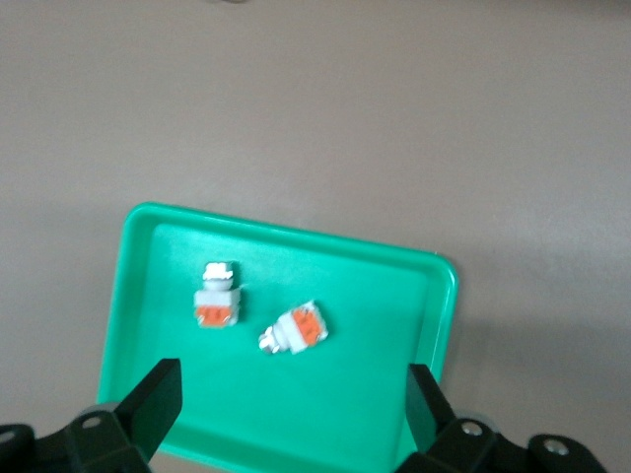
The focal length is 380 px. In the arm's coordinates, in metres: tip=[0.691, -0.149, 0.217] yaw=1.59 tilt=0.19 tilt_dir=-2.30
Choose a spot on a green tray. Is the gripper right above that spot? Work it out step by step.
Green tray: at (320, 409)
Spot straight below the gripper: (340, 310)
Gap right in the picture ~ -0.022 m
Gap up in the picture ~ -0.102 m
Picture right, in the arm's axes = (cos(yaw), sin(yaw)) = (cos(1.59), sin(1.59)) = (-0.019, 1.000)
Picture up, in the arm's axes = (-sin(yaw), cos(yaw)) = (-1.000, -0.019)
Move = gap right * picture right + gap up * picture up = -0.022 * (-0.019, 1.000) + (-0.102) * (-1.000, -0.019) = (0.102, -0.020) m
Goal = tip + move = (0.691, -0.149) + (0.102, -0.020) = (0.793, -0.169) m
Length of the move = sqrt(0.102**2 + (-0.020)**2) = 0.104 m
Lined up (within 0.02 m)? 0.104 >= 0.02, so no
